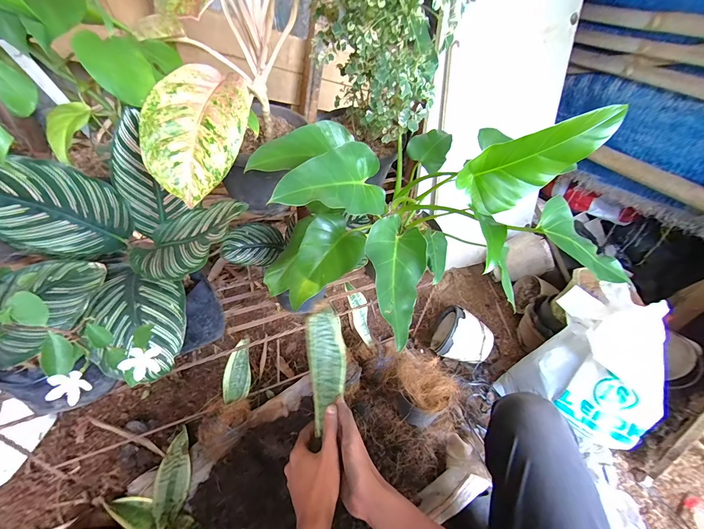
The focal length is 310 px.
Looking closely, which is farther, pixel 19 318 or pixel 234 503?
pixel 234 503

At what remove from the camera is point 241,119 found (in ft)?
1.414

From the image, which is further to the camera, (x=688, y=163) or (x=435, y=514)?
(x=688, y=163)

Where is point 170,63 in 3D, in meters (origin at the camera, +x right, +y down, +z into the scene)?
(-0.273, -0.301, 0.461)

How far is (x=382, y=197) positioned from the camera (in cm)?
49.2

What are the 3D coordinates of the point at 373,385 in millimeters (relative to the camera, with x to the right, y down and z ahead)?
(62, 357, 908)

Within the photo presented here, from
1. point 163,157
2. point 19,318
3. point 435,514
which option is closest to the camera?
point 19,318

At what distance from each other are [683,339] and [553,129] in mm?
1078

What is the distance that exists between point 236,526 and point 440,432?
0.529m

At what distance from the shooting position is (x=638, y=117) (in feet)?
3.397

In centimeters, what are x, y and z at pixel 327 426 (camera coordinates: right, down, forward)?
(-3.4, 22.1, 42.1)

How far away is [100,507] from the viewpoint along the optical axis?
681mm

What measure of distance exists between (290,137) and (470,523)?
887 millimetres

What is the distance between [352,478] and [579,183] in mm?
1539

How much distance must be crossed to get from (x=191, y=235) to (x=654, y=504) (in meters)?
1.202

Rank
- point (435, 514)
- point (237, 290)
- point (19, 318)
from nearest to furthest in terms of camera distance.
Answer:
point (19, 318) < point (435, 514) < point (237, 290)

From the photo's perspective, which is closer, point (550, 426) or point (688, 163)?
point (550, 426)

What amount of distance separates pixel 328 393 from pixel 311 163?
1.120 feet

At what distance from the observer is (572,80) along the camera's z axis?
1.309m

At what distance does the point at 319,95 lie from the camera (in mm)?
1103

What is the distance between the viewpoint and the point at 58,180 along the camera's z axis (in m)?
0.413

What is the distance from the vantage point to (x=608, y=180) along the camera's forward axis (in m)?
1.212

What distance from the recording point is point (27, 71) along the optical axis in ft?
1.551
